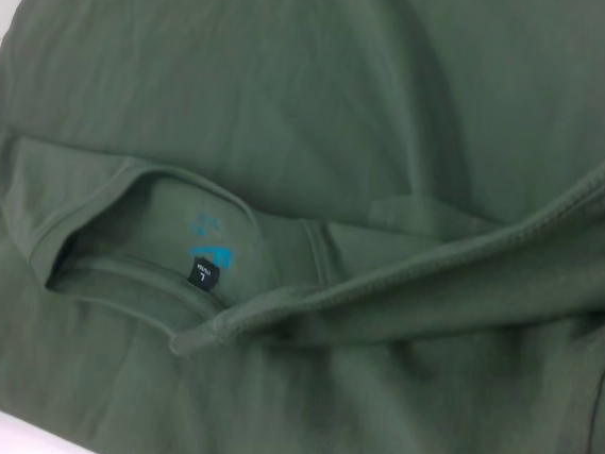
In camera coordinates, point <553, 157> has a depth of 0.270 meters.
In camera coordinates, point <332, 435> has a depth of 0.263 meters.
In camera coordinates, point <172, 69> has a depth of 0.414 meters.
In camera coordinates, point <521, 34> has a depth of 0.301 meters.
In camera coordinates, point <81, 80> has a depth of 0.457 meters.
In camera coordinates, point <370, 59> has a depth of 0.339 meters.
